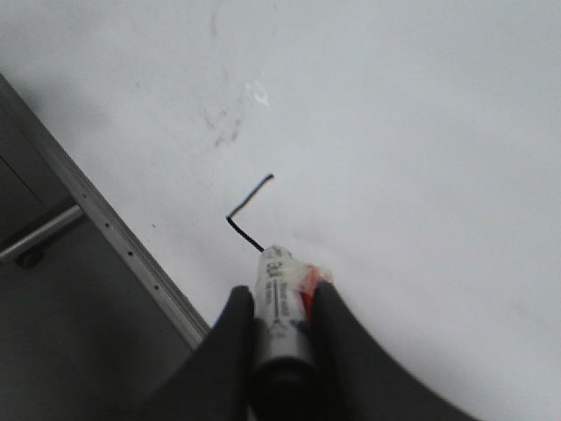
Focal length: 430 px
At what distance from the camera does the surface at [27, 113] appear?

Close to 362 mm.

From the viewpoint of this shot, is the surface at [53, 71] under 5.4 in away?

No.

